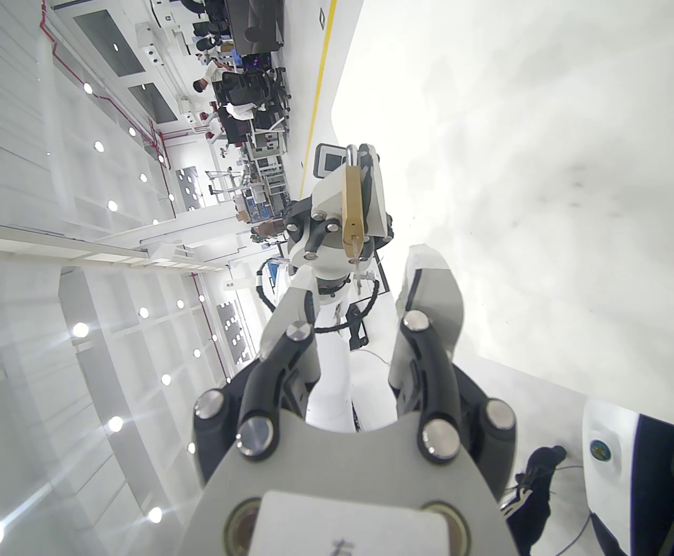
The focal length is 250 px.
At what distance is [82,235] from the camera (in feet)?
10.771

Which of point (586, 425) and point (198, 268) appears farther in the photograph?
point (198, 268)

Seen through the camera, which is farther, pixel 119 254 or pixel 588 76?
pixel 119 254

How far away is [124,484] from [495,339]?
4659 mm

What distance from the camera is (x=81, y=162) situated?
3.538m

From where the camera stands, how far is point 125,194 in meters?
4.528

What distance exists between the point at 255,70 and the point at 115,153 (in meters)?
3.215

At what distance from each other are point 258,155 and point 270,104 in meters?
1.271

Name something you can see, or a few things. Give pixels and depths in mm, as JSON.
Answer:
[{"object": "shackle", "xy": [351, 152], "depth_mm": 155}]

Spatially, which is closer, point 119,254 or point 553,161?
point 553,161

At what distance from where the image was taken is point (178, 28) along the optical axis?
129.47 inches

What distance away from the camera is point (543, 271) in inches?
10.07

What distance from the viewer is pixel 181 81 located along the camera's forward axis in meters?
5.128

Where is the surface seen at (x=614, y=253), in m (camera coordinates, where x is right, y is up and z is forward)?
(0.217, 0.008, 0.190)

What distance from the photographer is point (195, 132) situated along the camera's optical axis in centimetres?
611.1

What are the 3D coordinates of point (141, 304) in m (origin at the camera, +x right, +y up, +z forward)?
(-3.600, -0.722, 4.275)

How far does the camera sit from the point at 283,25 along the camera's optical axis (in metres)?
3.180

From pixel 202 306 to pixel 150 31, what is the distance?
5.661 m
